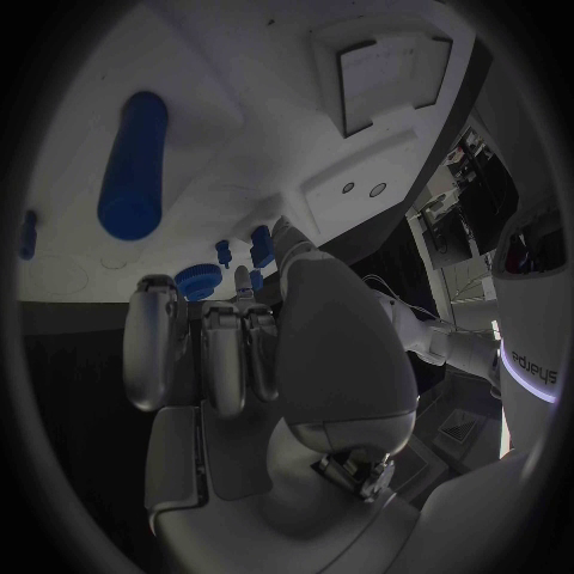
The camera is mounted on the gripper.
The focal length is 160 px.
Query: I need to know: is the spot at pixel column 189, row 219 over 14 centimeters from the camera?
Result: No.
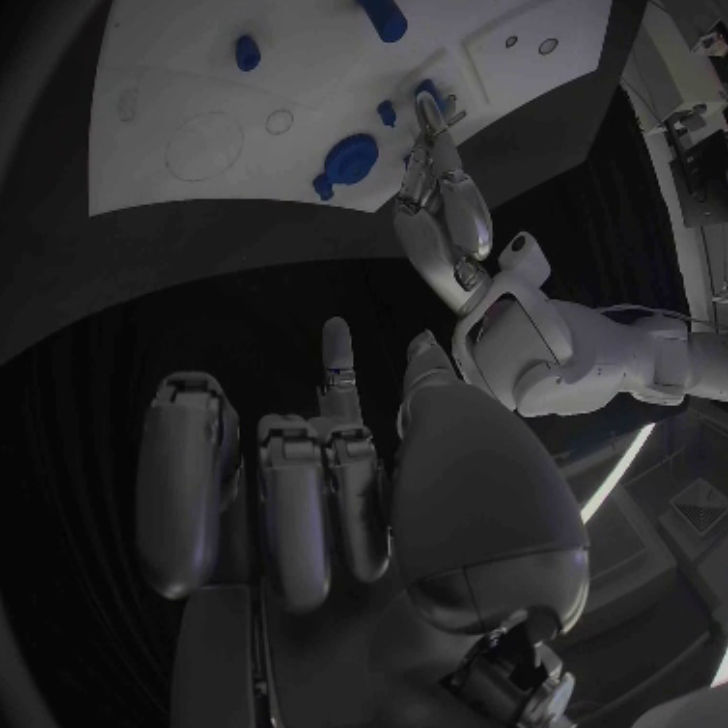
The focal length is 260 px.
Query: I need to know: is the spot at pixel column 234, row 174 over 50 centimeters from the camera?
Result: No.
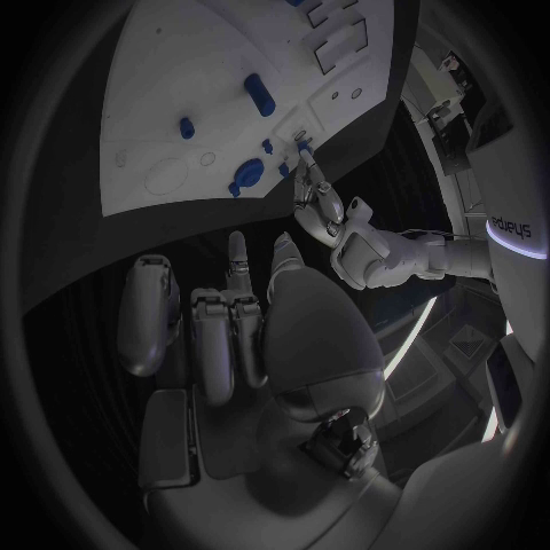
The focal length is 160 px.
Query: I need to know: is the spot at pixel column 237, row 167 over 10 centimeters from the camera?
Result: Yes.
